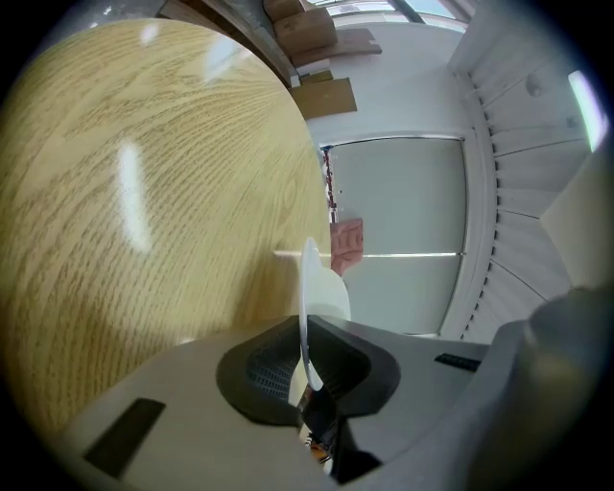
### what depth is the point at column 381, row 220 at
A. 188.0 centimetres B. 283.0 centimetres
A

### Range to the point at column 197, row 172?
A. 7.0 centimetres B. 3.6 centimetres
A

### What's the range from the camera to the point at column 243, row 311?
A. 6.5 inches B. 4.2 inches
B

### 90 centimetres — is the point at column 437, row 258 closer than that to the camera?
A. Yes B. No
B

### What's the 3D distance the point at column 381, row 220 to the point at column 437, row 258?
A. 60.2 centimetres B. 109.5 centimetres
B

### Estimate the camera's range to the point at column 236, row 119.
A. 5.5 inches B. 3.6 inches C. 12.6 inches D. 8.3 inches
B

